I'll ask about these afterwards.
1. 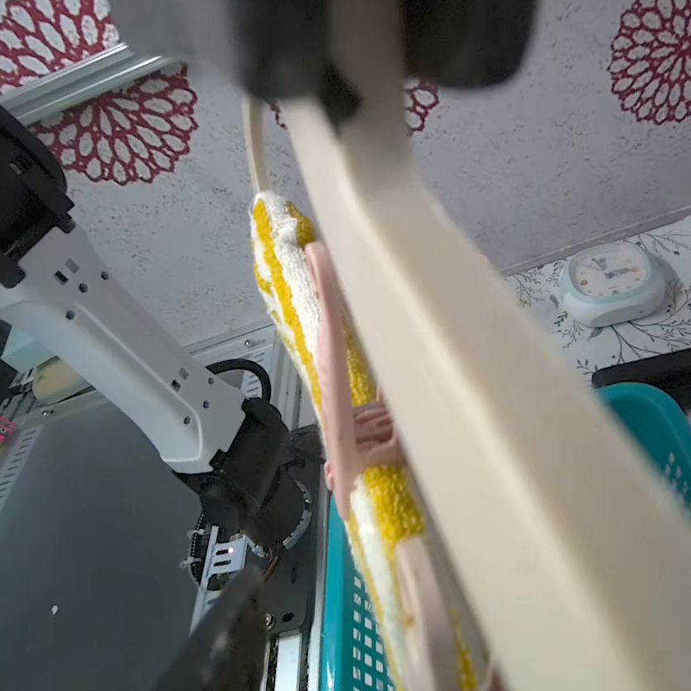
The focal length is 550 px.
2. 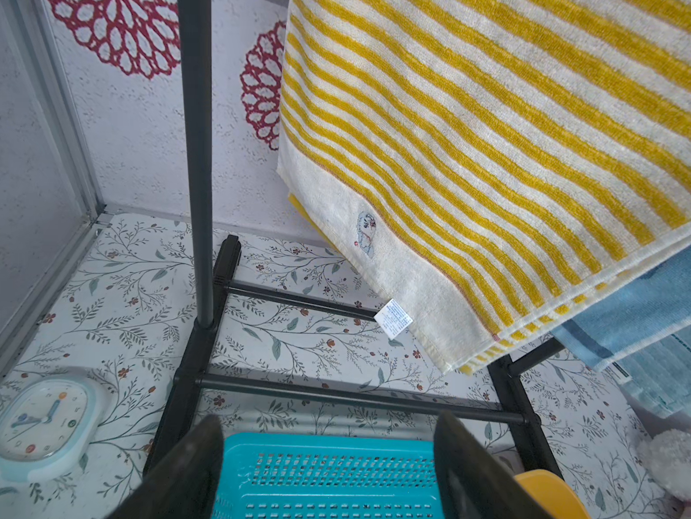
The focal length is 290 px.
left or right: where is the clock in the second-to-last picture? right
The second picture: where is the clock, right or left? left
